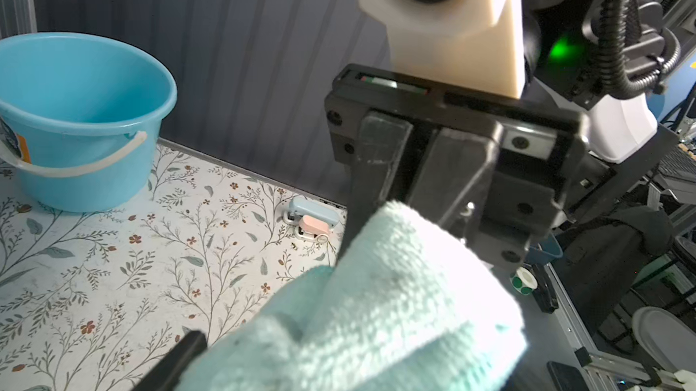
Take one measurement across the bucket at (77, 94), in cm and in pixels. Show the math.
Actual size: about 23.3 cm
Edges: (32, 197), (91, 35)
Apparent size = sqrt((91 - 32)^2 + (197 - 35)^2) = 172 px
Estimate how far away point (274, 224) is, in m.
0.635
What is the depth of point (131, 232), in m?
0.511
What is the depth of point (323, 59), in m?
0.620
